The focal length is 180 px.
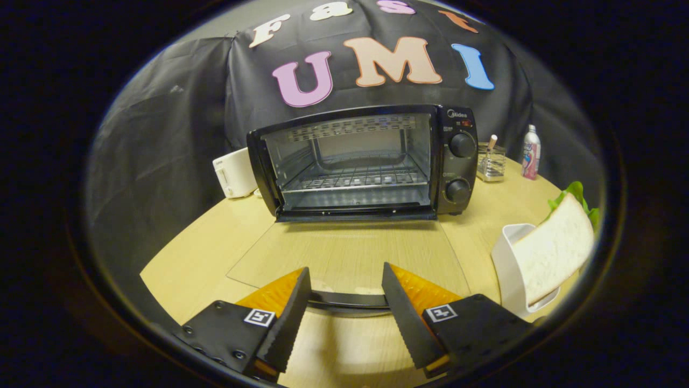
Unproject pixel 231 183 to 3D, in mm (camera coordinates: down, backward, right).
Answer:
(-65, -476, -380)

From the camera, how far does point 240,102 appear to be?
0.66 m

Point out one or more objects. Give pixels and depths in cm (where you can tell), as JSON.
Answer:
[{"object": "white appliance", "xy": [233, 173], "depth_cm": 46.5}, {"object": "spray bottle", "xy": [531, 152]}, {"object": "white holder", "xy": [506, 269]}, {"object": "small clear container", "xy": [491, 162]}, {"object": "round wooden table", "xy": [198, 258]}, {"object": "black toaster oven", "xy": [366, 161]}]

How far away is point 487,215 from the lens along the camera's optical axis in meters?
0.25

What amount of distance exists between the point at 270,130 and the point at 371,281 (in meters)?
0.27

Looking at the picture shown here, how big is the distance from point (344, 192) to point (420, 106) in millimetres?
198

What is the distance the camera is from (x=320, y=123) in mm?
216

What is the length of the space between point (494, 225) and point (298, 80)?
0.90 metres

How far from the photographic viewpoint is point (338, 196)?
0.30 metres

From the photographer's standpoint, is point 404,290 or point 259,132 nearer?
point 404,290

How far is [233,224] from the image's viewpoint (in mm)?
352

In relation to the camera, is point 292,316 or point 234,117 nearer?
point 292,316

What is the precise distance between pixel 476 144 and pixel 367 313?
0.864ft

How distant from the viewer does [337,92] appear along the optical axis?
1.956 feet

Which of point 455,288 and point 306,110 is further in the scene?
point 306,110

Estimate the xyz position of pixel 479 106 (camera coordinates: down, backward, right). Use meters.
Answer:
(-0.469, -0.486, 0.567)

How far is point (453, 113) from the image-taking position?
0.552 feet

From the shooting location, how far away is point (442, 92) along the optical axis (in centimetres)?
50.5
